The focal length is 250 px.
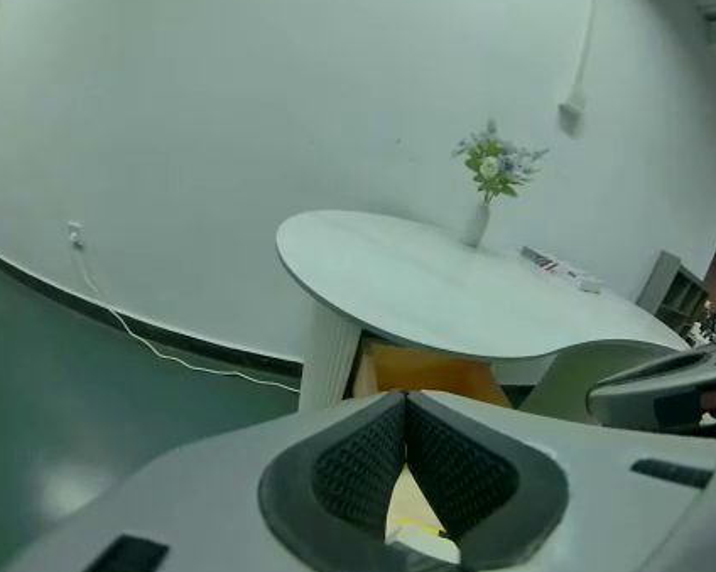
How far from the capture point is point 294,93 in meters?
0.613

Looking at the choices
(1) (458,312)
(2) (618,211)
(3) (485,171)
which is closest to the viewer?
(1) (458,312)

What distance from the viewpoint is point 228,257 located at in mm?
844

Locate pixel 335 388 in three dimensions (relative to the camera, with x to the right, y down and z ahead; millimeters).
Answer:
(-42, 178, 429)

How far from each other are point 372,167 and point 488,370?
61.4 centimetres

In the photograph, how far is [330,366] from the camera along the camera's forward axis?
1.414 feet

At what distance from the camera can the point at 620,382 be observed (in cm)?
10.2

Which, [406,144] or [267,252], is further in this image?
[267,252]

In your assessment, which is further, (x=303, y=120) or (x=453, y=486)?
(x=303, y=120)

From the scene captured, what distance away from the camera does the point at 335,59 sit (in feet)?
1.861

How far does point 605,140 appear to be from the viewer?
1.950 feet

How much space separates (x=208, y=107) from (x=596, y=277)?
1.620 metres

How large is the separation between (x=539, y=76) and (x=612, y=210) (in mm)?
624

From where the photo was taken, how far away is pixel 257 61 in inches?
22.40

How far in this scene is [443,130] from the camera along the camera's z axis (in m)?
0.644

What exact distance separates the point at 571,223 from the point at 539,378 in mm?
874

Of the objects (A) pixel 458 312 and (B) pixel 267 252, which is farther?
(B) pixel 267 252

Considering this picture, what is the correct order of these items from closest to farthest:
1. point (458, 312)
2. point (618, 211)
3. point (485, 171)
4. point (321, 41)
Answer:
point (458, 312)
point (485, 171)
point (321, 41)
point (618, 211)

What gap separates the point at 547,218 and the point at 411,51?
2.369 feet

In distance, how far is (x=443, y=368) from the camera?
44.1 cm

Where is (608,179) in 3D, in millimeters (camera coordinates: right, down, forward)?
(965, -413, 656)

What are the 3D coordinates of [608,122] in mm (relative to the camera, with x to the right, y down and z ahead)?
(914, -614, 561)

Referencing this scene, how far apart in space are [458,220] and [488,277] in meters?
0.383
